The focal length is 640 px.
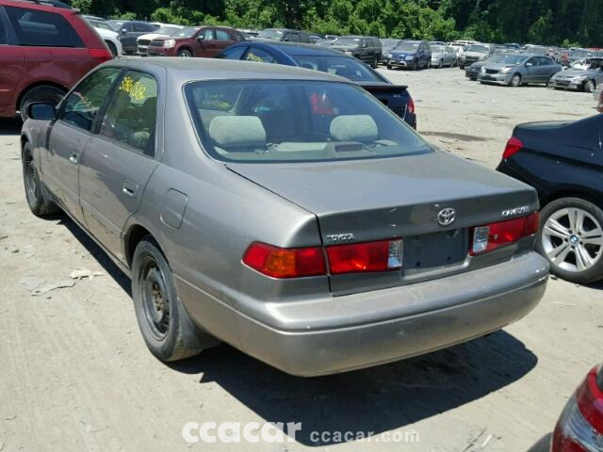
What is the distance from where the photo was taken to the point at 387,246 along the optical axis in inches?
114

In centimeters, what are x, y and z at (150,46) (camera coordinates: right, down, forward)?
(-629, -747, 2662)

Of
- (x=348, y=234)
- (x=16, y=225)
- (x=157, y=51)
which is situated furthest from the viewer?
(x=157, y=51)

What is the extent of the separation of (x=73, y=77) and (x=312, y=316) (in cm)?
867

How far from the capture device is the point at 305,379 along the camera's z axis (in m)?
3.58

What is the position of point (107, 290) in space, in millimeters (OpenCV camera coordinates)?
(-1404, 468, 4641)

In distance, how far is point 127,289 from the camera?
4656 millimetres

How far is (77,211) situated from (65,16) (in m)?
6.74

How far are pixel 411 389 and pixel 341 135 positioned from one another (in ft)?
5.11

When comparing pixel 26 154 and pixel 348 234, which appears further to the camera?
pixel 26 154

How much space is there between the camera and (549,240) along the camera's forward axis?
544 cm

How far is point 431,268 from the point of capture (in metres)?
3.08

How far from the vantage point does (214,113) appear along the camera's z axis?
366cm

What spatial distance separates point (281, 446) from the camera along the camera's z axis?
301cm

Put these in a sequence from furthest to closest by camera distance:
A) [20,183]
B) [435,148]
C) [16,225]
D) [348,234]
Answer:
[20,183], [16,225], [435,148], [348,234]

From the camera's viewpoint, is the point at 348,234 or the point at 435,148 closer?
the point at 348,234

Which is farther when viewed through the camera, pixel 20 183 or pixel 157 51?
pixel 157 51

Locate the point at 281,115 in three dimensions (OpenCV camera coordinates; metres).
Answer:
(-0.12, -0.68, 3.90)

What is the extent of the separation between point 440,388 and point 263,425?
1031mm

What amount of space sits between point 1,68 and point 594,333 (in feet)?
29.3

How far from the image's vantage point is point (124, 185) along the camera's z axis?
378 centimetres

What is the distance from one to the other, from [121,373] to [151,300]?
446 millimetres

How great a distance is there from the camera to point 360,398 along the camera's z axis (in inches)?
134
